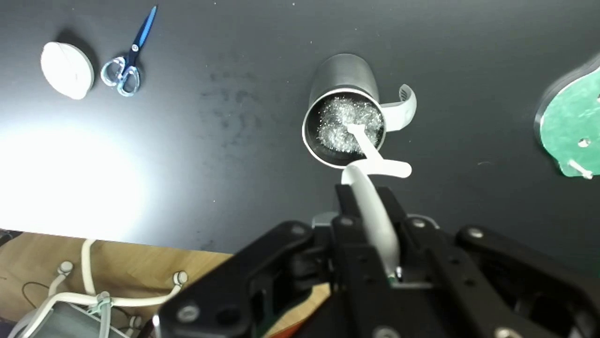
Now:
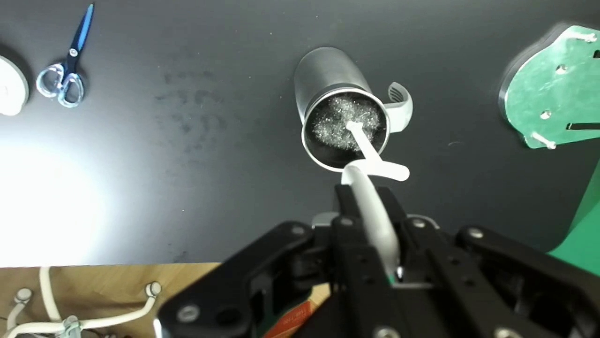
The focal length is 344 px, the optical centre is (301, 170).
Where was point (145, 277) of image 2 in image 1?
[174, 265]
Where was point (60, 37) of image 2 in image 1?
[125, 34]
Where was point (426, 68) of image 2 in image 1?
[461, 86]
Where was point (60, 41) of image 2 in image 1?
[125, 37]
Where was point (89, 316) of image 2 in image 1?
[120, 295]
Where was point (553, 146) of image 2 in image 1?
[589, 176]
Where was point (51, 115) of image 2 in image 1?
[111, 103]
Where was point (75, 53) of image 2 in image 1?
[136, 49]
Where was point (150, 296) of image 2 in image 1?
[176, 284]
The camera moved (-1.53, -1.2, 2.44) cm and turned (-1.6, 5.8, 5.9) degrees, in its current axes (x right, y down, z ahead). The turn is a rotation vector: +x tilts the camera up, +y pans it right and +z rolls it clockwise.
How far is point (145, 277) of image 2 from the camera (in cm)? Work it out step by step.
Match in image 1: (174, 265)
Lens distortion: small
With the camera's turn undone = (174, 265) rotated by (1.6, -5.8, -5.9) degrees = (145, 273)
Parallax in y = 273 - 277 = -4 px, too small to triangulate
Estimated depth ≈ 168.5 cm
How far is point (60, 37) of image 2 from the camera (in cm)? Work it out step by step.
Match in image 1: (125, 34)
Lens distortion: small
With the camera's turn undone = (125, 34) rotated by (1.6, -5.8, -5.9) degrees = (61, 36)
Parallax in x = 61 - 60 = 1 px, too small to triangulate
Estimated depth ≈ 50.1 cm
